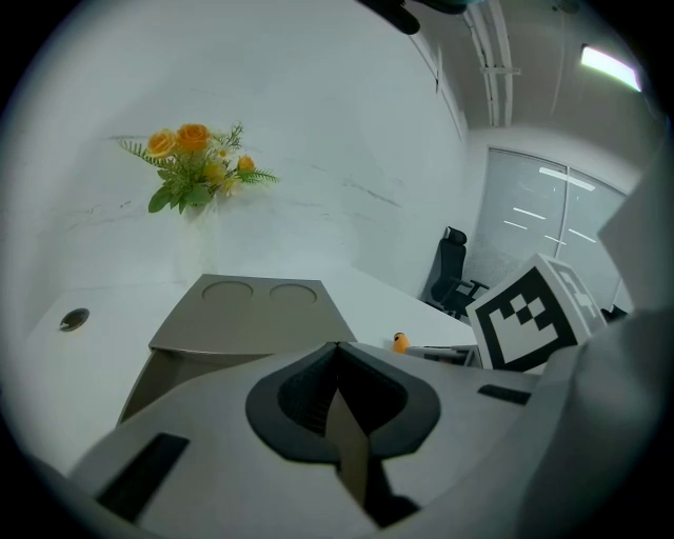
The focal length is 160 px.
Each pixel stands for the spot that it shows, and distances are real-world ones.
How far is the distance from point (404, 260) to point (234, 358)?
1.058 meters

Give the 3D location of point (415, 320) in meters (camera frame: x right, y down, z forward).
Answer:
(0.192, 0.127, 0.354)

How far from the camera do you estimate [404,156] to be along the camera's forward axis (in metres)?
0.624

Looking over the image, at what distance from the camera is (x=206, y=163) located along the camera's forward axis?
15.6 centimetres

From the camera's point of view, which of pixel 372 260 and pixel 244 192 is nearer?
pixel 244 192

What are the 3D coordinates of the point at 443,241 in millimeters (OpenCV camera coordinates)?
(1184, -296, 1551)

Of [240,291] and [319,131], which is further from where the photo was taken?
[319,131]

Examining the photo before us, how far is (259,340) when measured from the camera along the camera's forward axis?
0.154 meters

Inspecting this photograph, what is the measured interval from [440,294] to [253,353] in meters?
1.923

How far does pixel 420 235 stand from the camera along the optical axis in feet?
3.485

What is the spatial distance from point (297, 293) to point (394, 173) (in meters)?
0.663

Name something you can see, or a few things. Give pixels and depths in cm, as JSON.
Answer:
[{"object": "container", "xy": [248, 315], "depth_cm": 18.6}]

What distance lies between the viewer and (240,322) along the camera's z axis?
6.70 inches

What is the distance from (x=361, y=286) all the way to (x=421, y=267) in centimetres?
115.6

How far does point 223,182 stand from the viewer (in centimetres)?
20.2

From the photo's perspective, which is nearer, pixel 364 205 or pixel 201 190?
pixel 201 190

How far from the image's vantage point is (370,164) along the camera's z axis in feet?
1.674

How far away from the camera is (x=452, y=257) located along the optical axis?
1.586 meters
